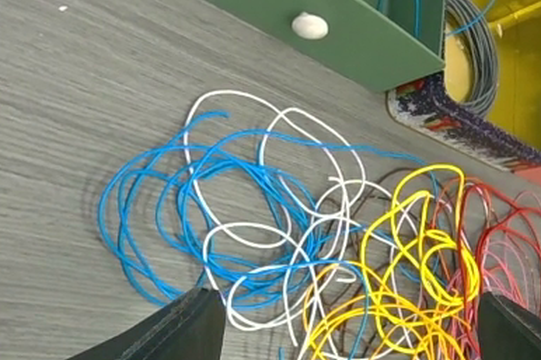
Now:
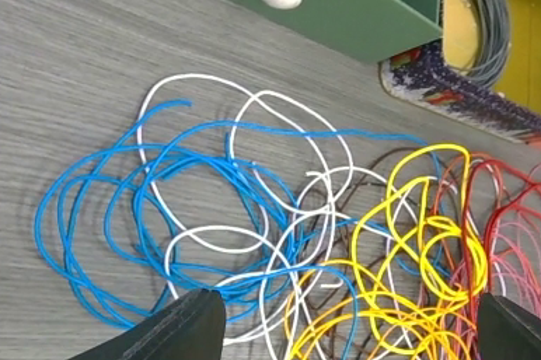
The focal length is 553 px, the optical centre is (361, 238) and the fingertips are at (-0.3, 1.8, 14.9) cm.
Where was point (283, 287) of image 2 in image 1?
[303, 281]
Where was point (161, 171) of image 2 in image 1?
[201, 172]
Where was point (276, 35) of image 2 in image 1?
[300, 63]
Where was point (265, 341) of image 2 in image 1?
[287, 328]
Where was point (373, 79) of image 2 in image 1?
[380, 106]
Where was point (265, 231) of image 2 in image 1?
[288, 231]
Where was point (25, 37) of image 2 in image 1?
[97, 50]
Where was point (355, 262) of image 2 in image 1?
[364, 265]
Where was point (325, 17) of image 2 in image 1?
[345, 47]
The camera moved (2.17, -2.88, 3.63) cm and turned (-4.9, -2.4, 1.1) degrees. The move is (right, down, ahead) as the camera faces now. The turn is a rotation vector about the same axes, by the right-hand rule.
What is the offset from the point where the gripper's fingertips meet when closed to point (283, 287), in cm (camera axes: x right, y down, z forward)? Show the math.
Match in image 1: (303, 281)
Lens distortion: small
With the camera's turn undone = (303, 281) rotated by (4.9, 2.4, -1.1) degrees = (327, 234)
Disparity in y = 234 − 287 = -53 px
Pixels from centre = 234 − 238 = -4 px
Depth = (focal length × move down − pixels from centre × move ahead) ÷ disparity = (553 × (-2.88) − (-4) × 3.63) ÷ (-53) = (-1592.64 − (-14.52)) ÷ (-53) = -1578.12 ÷ (-53) = 29.8 cm
Right of the camera = (x − centre x) × depth ÷ focal length = (283 − 361) × 29.8 ÷ 553 = -4.2 cm
Down from the camera = (y − centre y) × depth ÷ focal length = (287 − 238) × 29.8 ÷ 553 = 2.6 cm
From the fingertips = (right, down, depth) − fingertips = (-4.2, 2.6, 29.8) − (-0.3, 1.8, 14.9) = (-3.9, 0.8, 14.9) cm
Between the fingers? no
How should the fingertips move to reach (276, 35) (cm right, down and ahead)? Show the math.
Match in image 1: (300, 63)
Lens distortion: small
With the camera's turn undone = (300, 63) rotated by (4.9, 2.4, -1.1) degrees = (318, 11)
Disparity in x = 318 − 276 = 42 px
Pixels from centre = 318 − 361 = -43 px
Depth = (focal length × move right − pixels from centre × move ahead) ÷ disparity = (553 × 2.17 − (-43) × 3.63) ÷ 42 = (1200.01 − (-156.09)) ÷ 42 = 1356.1 ÷ 42 = 32.3 cm
Right of the camera = (x − centre x) × depth ÷ focal length = (276 − 361) × 32.3 ÷ 553 = -5.0 cm
Down from the camera = (y − centre y) × depth ÷ focal length = (35 − 238) × 32.3 ÷ 553 = -11.9 cm
From the fingertips = (right, down, depth) − fingertips = (-5.0, -11.9, 32.3) − (-0.3, 1.8, 14.9) = (-4.7, -13.7, 17.4) cm
Between the fingers? no
